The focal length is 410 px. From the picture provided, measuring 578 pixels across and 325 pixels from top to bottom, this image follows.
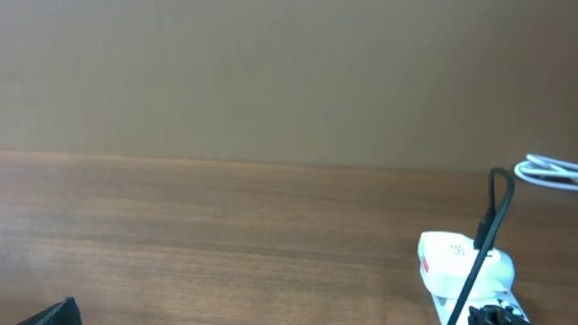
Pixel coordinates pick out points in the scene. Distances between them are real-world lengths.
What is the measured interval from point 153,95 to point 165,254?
28.8 cm

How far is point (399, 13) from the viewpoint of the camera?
0.554 metres

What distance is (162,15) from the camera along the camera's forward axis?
570mm

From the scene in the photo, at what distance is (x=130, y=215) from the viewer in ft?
1.607

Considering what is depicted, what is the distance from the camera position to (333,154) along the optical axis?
0.641m

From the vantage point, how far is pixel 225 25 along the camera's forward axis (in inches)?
22.48

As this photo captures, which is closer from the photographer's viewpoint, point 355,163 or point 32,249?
point 32,249

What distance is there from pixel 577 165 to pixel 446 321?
44.0cm

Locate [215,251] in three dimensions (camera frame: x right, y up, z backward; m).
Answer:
(-0.079, -0.094, -0.431)

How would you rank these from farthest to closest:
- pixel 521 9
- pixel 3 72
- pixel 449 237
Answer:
pixel 3 72 → pixel 521 9 → pixel 449 237

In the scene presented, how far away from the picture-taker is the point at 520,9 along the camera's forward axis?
1.791 ft

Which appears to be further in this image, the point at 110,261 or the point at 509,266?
the point at 110,261

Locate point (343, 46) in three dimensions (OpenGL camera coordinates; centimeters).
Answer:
(7.6, 16.1, -57.5)

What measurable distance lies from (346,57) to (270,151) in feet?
0.592

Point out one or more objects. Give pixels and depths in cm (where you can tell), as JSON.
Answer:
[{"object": "socket", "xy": [457, 281], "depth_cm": 33.0}, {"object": "black cable", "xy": [489, 244]}]

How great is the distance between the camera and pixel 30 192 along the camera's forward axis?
0.532 meters

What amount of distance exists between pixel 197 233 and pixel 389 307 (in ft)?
0.728

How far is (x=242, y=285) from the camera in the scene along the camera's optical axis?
38.1 cm
